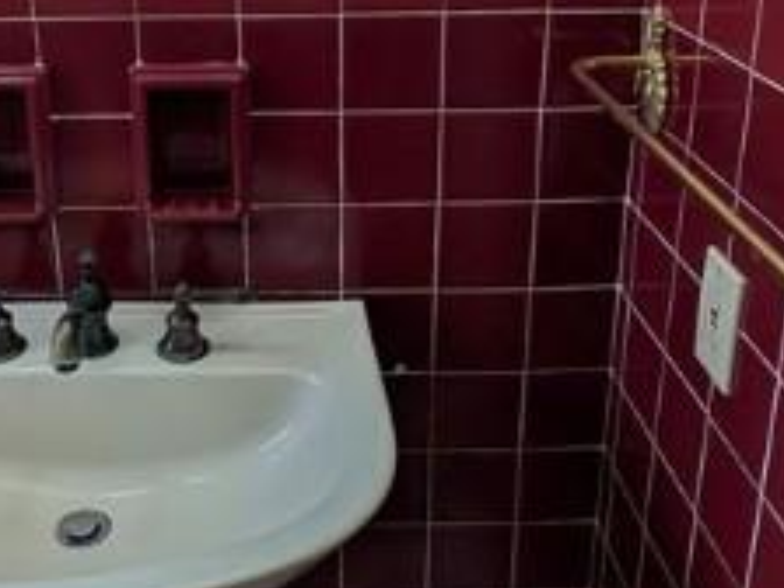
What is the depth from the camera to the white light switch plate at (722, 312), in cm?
99.3
